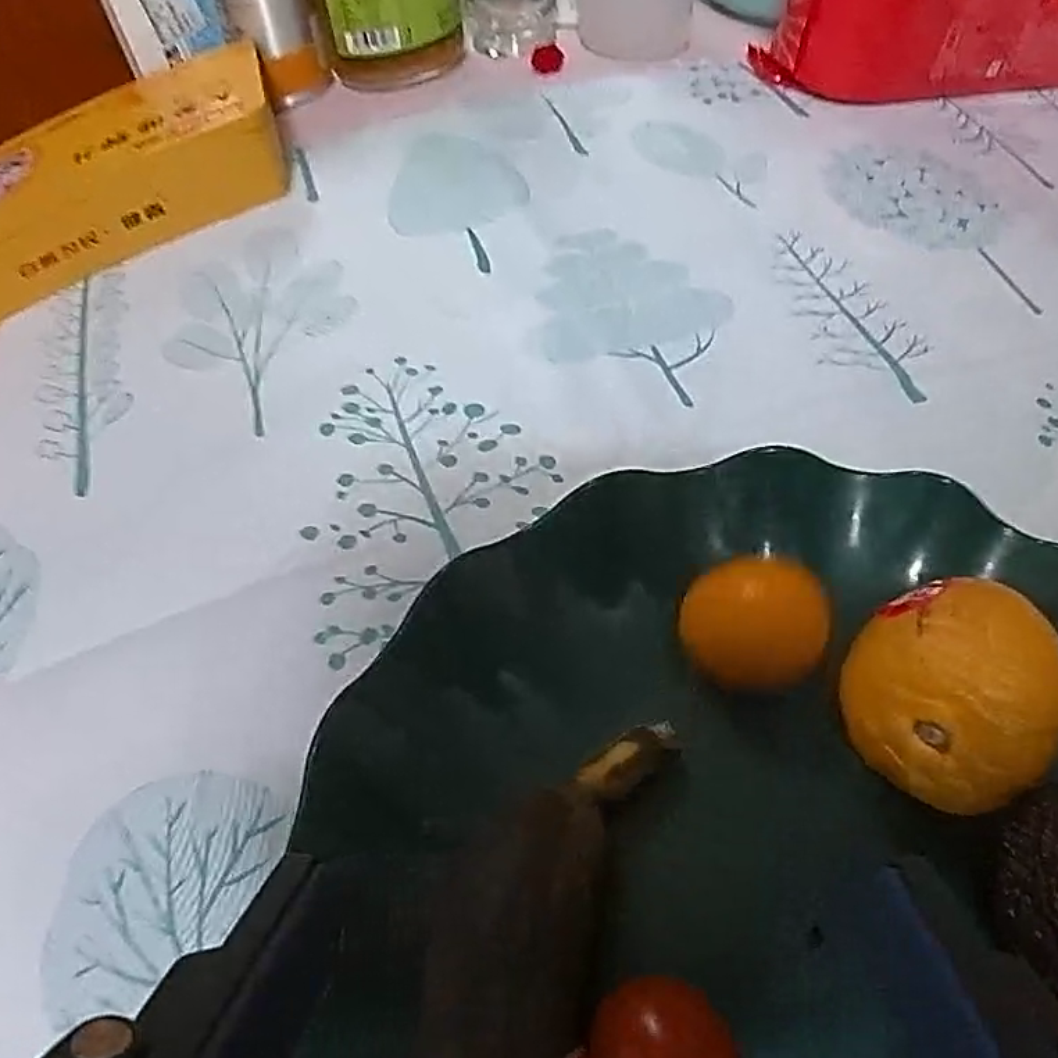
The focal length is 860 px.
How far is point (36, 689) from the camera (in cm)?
22.3
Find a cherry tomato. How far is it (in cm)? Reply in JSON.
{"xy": [664, 1053], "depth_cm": 15.0}
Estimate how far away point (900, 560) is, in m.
0.217
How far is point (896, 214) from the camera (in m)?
0.309
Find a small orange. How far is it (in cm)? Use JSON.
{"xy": [756, 614], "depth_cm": 19.5}
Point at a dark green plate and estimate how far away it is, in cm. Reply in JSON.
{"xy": [540, 644], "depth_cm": 20.9}
